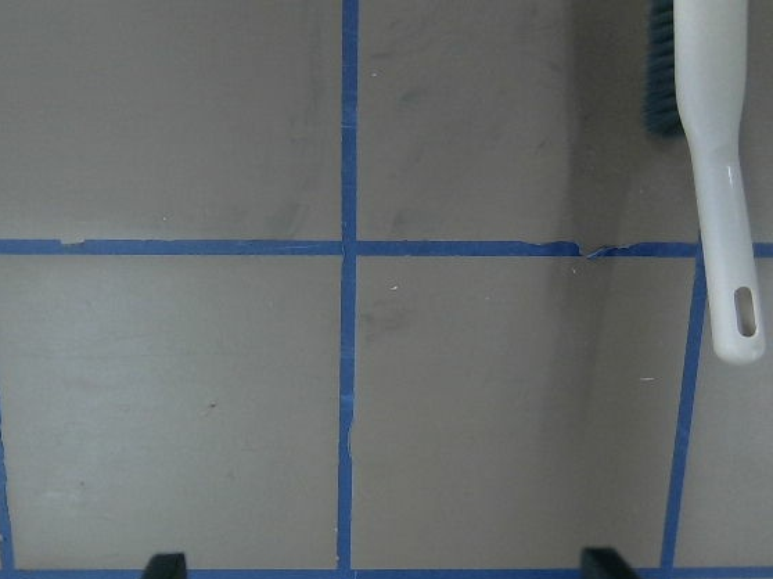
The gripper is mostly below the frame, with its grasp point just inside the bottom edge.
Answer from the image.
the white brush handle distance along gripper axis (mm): 209
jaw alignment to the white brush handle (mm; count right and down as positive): (+195, -208)
